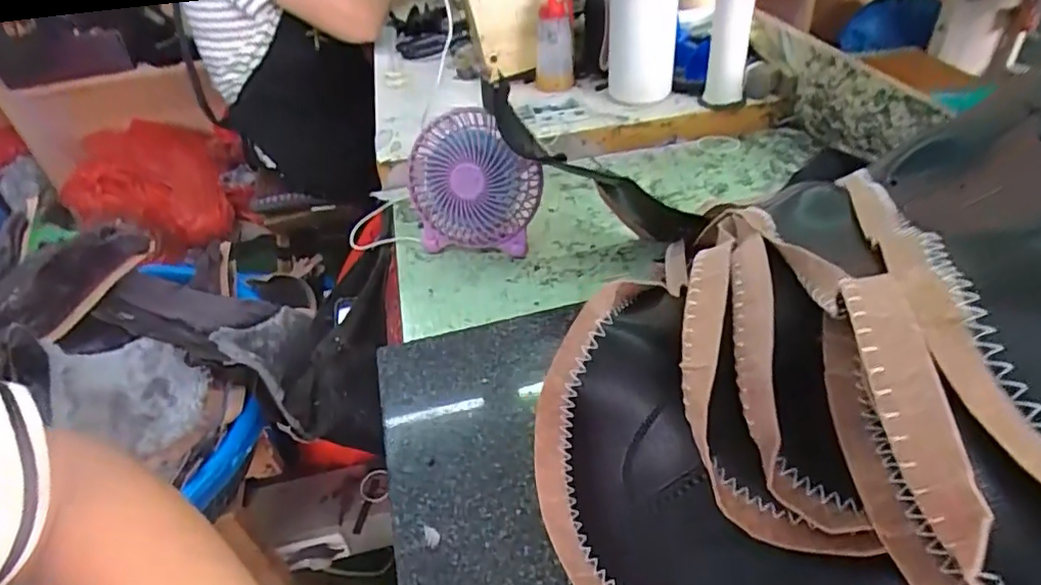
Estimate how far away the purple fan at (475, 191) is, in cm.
55.3
